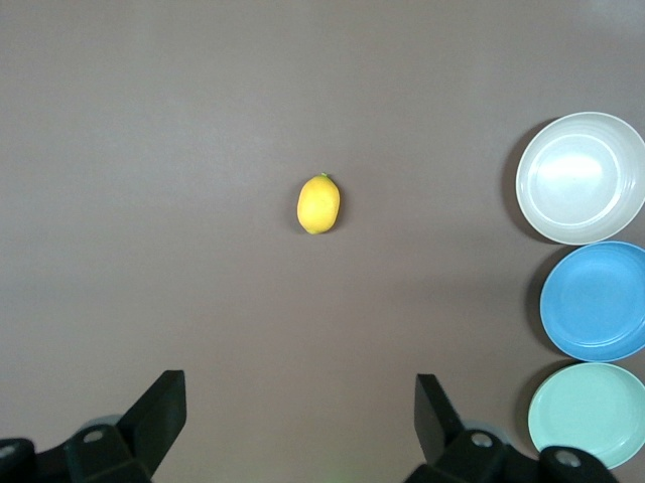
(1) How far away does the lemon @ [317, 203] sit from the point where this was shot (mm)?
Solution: Roughly 572 mm
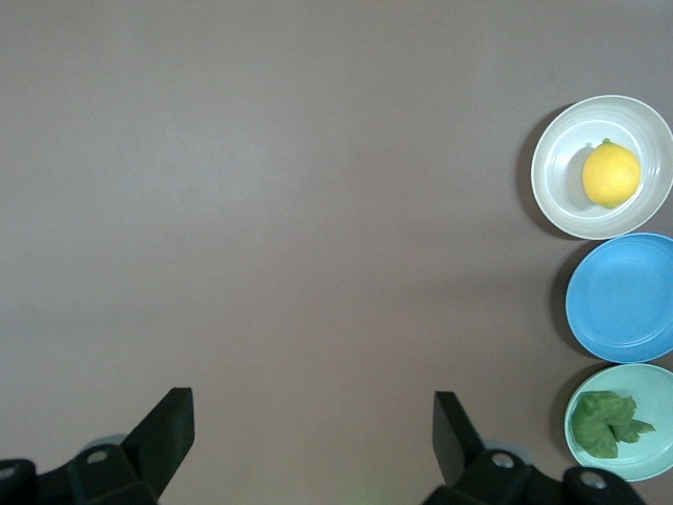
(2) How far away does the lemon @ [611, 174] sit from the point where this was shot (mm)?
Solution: Roughly 531 mm
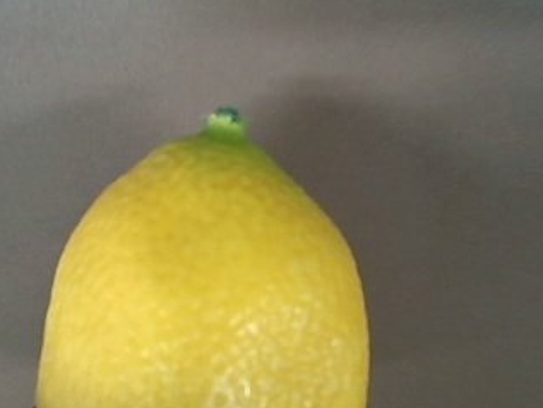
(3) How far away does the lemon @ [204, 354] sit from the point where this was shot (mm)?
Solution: Roughly 102 mm
